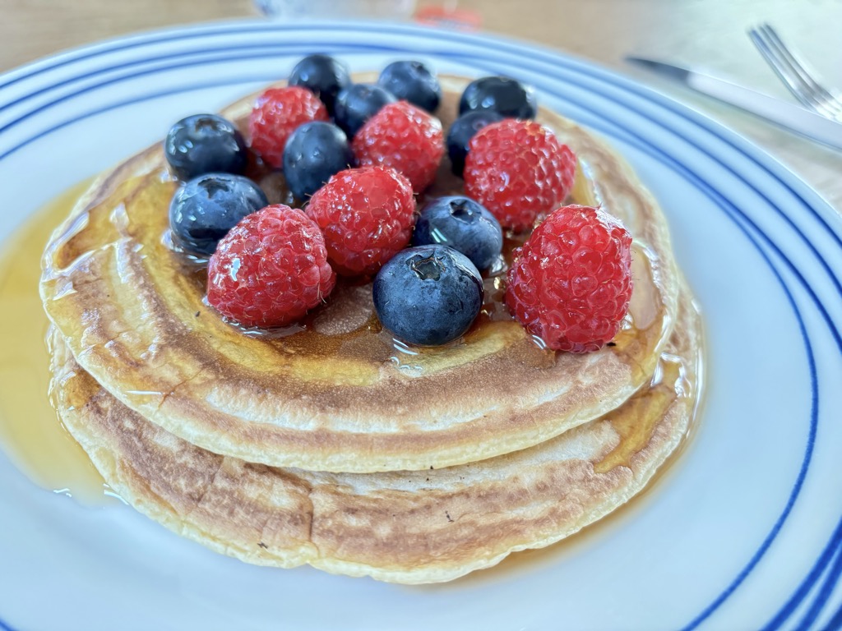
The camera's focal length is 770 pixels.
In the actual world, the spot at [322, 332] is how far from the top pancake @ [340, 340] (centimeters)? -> about 0.4 centimeters
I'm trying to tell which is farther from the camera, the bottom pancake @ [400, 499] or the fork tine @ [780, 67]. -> the fork tine
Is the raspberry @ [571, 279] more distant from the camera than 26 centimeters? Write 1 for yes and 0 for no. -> 0
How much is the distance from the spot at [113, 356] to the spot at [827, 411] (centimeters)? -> about 12.2 centimeters
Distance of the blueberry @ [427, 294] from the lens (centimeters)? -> about 12.0 centimeters
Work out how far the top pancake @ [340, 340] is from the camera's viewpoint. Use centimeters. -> about 13.1 centimeters
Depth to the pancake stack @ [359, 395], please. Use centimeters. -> about 12.3 centimeters
